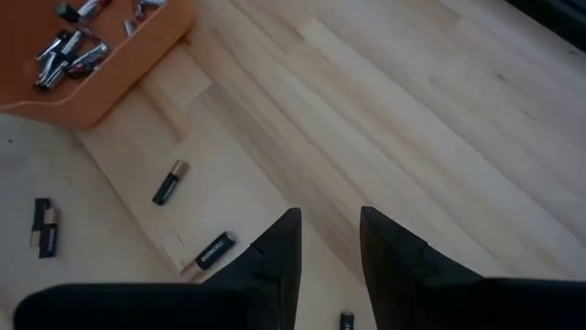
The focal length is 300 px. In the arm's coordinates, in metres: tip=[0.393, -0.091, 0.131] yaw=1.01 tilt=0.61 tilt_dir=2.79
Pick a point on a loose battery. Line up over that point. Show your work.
Loose battery: pixel (212, 250)
Spot straight below the gripper: (333, 230)
Error right in the image ≈ -0.095 m
Error up in the image ≈ -0.016 m
Image right, in the arm's axes = (cos(yaw), sin(yaw)) = (cos(1.01), sin(1.01)) = (0.532, 0.847)
Image up, in the arm's axes = (-sin(yaw), cos(yaw)) = (-0.847, 0.532)
Move = error right · image right + error up · image up = -0.095 · (0.532, 0.847) + (-0.016) · (-0.847, 0.532) = (-0.037, -0.089) m
Goal = tip + move = (0.393, -0.091) + (-0.037, -0.089) = (0.356, -0.180) m
Distance to move = √((-0.037)² + (-0.089)²) = 0.096 m
Lined up before moving (within 0.02 m)? 0.096 ≥ 0.02, so no
